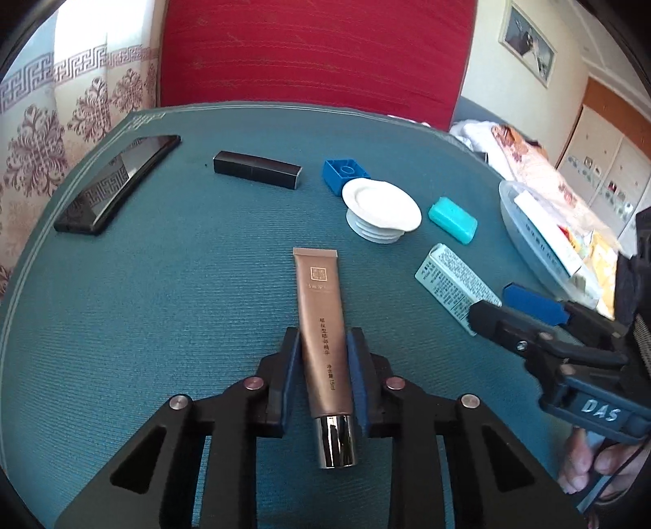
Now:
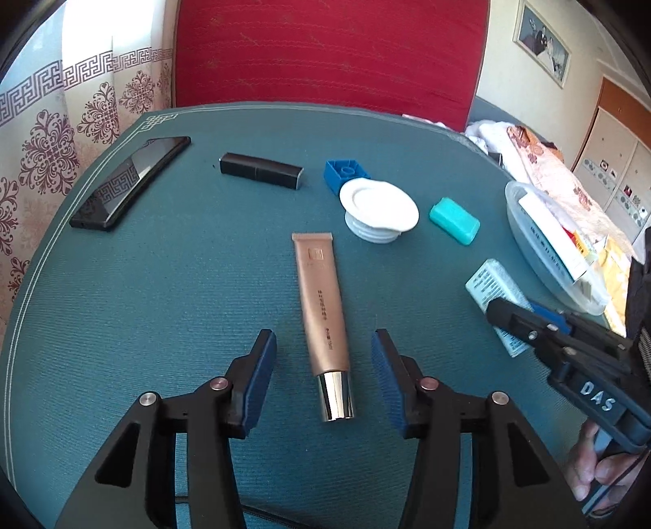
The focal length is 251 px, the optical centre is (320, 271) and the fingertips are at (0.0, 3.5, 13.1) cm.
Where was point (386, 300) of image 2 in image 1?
[393, 302]
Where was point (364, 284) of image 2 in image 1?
[371, 285]
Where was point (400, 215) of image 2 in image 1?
[403, 215]
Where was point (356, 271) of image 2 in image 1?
[361, 273]
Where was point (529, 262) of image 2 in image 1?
[525, 259]
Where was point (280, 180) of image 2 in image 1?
[277, 179]
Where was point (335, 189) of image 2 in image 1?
[334, 188]
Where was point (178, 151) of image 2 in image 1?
[167, 150]
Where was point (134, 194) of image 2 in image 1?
[123, 194]
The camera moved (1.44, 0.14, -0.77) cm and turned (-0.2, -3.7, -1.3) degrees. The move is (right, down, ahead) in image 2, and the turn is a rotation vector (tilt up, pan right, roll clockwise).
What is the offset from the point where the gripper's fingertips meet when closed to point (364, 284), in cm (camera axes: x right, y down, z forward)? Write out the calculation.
Match in image 1: (371, 285)
Lens distortion: small
Corrected for the turn = (371, 285) rotated by (0.2, 3.7, 1.3) degrees = (388, 286)
Parallax in x = 388 - 364 = 24 px
Pixels from centre = 388 - 320 = 68 px
Depth = (focal length × move right - pixels from centre × move ahead) / parallax = (251 × 1.44 - 68 × (-0.77)) / 24 = (361.44 - (-52.36)) / 24 = 413.8 / 24 = 17.2 cm
Right of the camera = (x - centre x) × depth / focal length = (364 - 320) × 17.2 / 251 = 3.0 cm
Down from the camera = (y - centre y) × depth / focal length = (284 - 271) × 17.2 / 251 = 0.9 cm
Offset = (right, down, depth) - fingertips = (3.0, 0.9, 17.2) - (0.0, 3.5, 13.1) = (3.0, -2.6, 4.1) cm
Would closing now pinch that exact spot? no
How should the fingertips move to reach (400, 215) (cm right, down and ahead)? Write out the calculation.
Match in image 1: (403, 215)
Lens distortion: small
Corrected for the turn = (403, 215) rotated by (0.2, 3.7, 1.3) degrees = (423, 215)
Parallax in x = 423 - 400 = 23 px
Pixels from centre = 423 - 320 = 103 px
Depth = (focal length × move right - pixels from centre × move ahead) / parallax = (251 × 1.44 - 103 × (-0.77)) / 23 = (361.44 - (-79.31)) / 23 = 440.75 / 23 = 19.2 cm
Right of the camera ≈ 6.5 cm
Down from the camera ≈ -4.5 cm
Offset = (right, down, depth) - fingertips = (6.5, -4.5, 19.2) - (0.0, 3.5, 13.1) = (6.5, -8.0, 6.1) cm
Would closing now pinch that exact spot? no
